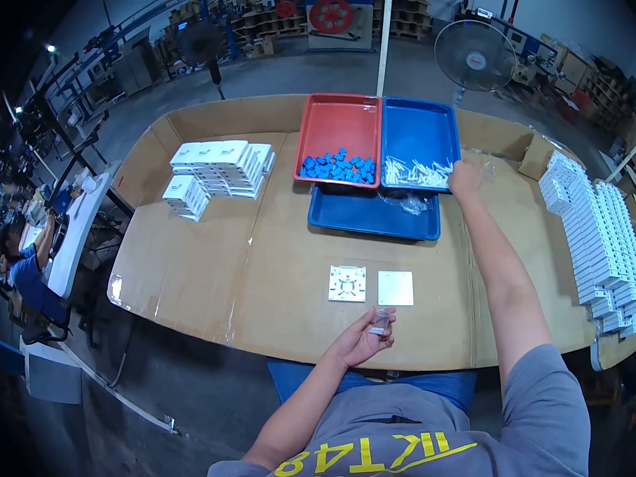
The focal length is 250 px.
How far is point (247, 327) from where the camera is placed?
560 mm

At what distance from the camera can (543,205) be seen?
24.28 inches

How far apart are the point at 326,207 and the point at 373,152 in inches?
8.34

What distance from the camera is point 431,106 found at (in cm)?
64.1

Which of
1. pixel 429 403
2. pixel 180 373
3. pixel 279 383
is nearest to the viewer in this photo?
pixel 429 403

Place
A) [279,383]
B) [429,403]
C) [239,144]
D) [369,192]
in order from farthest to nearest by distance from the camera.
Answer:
[369,192] > [239,144] > [279,383] > [429,403]

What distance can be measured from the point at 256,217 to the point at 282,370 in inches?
16.83

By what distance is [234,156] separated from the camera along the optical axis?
0.603 metres

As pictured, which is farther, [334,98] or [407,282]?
[334,98]

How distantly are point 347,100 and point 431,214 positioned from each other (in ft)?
1.462

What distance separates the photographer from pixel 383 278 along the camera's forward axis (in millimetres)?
580

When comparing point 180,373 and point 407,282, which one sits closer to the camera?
point 407,282

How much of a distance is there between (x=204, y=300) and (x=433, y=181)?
2.332ft

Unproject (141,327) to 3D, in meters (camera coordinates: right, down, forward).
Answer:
(-1.182, 0.561, 1.224)

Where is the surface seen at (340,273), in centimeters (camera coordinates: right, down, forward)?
(5.5, 8.6, 59.5)

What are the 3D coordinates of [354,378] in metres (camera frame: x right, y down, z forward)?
(0.080, 0.335, 0.512)

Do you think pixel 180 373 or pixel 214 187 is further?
pixel 180 373

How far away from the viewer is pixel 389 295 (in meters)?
0.556

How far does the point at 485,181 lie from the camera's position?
683 mm

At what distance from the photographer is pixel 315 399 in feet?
1.359

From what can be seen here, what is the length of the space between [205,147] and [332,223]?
440mm

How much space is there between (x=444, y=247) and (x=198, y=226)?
2.398 feet

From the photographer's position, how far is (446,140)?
64.3 centimetres
